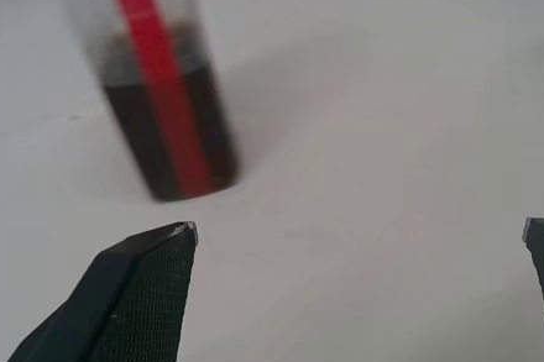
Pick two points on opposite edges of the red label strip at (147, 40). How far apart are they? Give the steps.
Actual size ~ 1.2 cm
Edge pixels: (134, 46), (167, 34)
Size in the image = sqrt((167 - 134)**2 + (46 - 34)**2) = 35 px
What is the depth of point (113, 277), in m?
0.071
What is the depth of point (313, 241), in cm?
18.2
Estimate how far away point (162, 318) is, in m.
0.081
